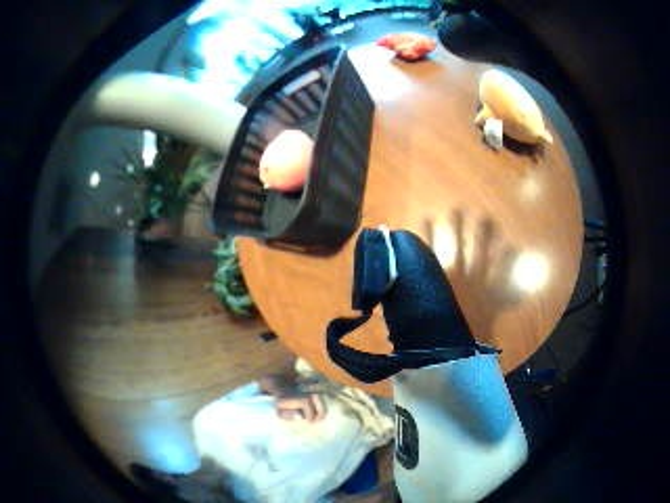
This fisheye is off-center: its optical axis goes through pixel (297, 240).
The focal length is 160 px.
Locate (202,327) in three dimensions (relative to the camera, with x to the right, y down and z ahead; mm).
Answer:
(-571, 524, 806)

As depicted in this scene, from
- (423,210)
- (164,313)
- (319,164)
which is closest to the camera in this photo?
(319,164)

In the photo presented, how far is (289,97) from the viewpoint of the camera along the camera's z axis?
326 mm

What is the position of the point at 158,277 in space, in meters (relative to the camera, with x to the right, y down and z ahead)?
(-1.257, 0.335, 1.150)

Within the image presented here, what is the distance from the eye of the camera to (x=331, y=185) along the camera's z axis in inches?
6.51

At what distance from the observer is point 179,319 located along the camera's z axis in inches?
31.37

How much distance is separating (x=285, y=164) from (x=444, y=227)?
0.25 metres

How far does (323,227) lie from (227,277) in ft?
3.28

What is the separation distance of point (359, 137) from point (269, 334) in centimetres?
105.1

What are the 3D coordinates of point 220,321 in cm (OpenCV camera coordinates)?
(-49.5, 52.5, 91.8)

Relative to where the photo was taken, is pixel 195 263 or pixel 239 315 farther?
pixel 195 263

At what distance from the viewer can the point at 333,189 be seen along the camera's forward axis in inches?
6.66

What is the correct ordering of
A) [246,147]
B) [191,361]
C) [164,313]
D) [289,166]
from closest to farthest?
[289,166] → [246,147] → [191,361] → [164,313]

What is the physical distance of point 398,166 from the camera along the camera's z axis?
0.21 m

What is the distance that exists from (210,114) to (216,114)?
56 mm

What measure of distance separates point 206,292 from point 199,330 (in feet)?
1.54

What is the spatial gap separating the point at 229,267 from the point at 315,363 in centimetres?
89.2

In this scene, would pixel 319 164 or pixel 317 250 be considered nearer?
pixel 319 164

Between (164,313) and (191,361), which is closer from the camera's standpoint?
(191,361)

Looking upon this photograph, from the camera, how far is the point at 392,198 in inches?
8.35

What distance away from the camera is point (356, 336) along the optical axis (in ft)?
0.71

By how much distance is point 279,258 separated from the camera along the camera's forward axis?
0.35m

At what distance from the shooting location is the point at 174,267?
1462 mm
